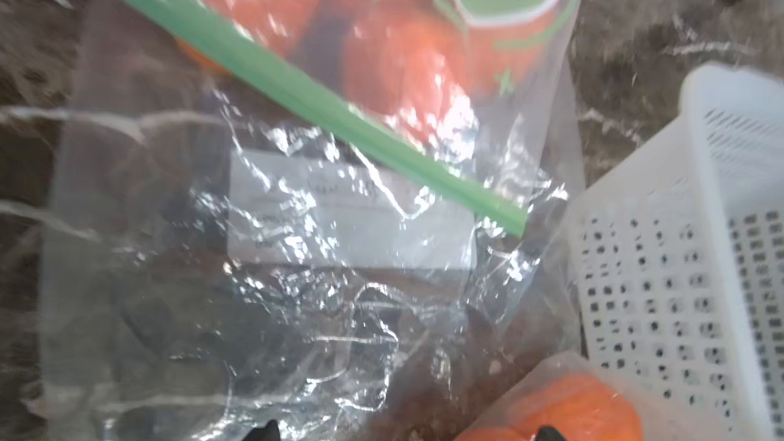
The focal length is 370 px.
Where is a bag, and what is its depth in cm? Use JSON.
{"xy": [266, 281], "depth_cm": 17.0}
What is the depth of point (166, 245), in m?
0.15
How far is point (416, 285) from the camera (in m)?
0.20
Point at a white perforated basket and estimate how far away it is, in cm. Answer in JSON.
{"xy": [781, 281], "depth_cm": 29.7}
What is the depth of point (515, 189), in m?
0.17
